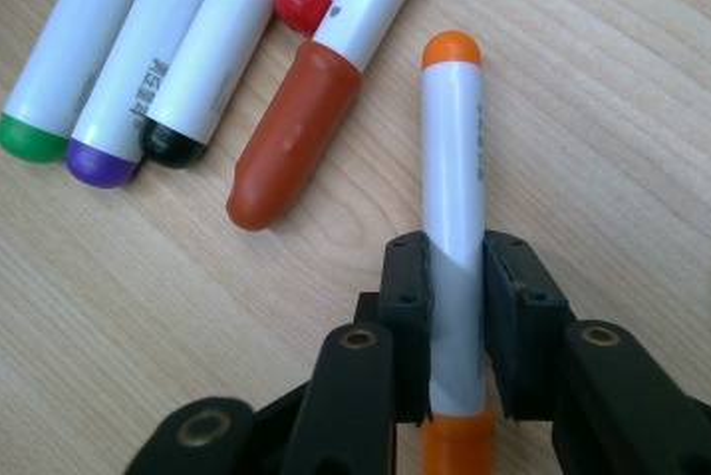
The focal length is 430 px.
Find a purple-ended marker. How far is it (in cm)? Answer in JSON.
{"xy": [122, 108], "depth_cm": 10.5}
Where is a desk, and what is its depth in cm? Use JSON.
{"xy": [642, 126], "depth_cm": 11.0}
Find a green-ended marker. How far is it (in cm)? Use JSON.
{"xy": [48, 88], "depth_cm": 10.6}
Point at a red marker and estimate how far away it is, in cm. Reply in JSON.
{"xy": [296, 138], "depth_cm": 10.0}
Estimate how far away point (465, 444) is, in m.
0.08
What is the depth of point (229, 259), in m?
0.12
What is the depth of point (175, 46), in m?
0.11
